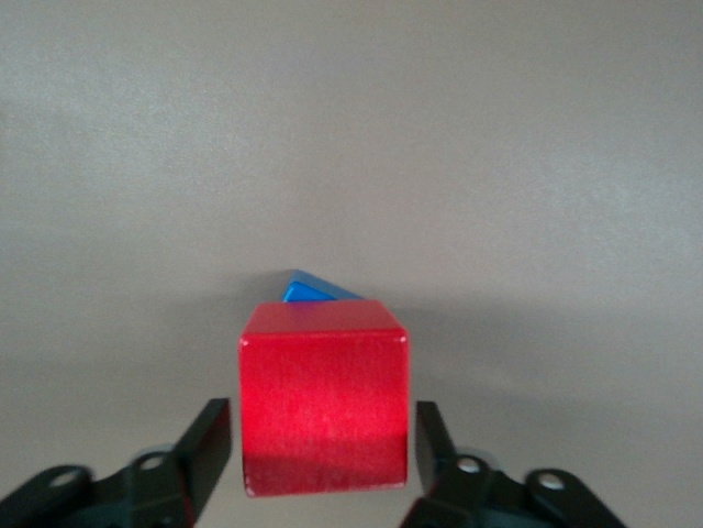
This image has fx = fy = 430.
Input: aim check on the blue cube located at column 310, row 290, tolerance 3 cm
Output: no
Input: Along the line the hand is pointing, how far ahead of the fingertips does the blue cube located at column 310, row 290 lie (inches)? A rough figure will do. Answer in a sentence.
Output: Along the gripper's pointing direction, the blue cube located at column 310, row 290 lies ahead of the fingertips by 1 in.
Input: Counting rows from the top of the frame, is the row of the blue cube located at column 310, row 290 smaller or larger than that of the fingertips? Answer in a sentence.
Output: The row number is smaller for the blue cube located at column 310, row 290.
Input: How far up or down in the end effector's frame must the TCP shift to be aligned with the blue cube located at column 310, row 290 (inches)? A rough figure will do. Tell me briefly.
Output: It's 2 in up.
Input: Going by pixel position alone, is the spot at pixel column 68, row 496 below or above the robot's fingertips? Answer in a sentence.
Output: The spot at pixel column 68, row 496 appears below the robot's fingertips in the image.
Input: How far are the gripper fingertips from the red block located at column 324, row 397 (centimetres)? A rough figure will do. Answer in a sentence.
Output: The red block located at column 324, row 397 sits 4 cm from the gripper's fingertips.
